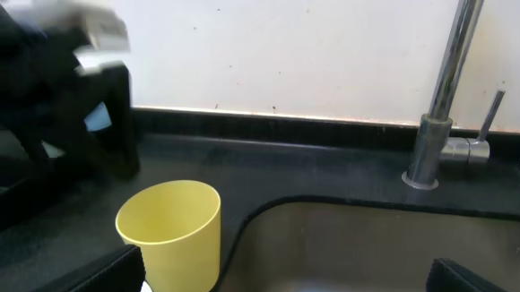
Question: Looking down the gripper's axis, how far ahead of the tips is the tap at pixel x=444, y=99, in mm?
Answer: around 279 millimetres

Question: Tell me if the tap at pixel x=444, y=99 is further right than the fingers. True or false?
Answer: true

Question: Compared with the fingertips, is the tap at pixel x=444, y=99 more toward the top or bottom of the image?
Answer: top

